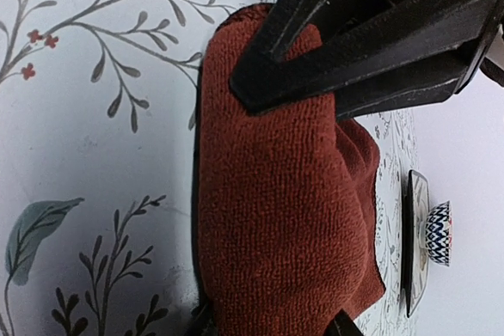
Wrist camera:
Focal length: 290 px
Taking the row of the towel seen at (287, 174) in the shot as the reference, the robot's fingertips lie below it.
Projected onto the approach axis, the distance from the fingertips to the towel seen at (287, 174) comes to 1.3 centimeters.
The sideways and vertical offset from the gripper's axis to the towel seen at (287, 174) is 0.5 centimeters right and 4.7 centimeters up.
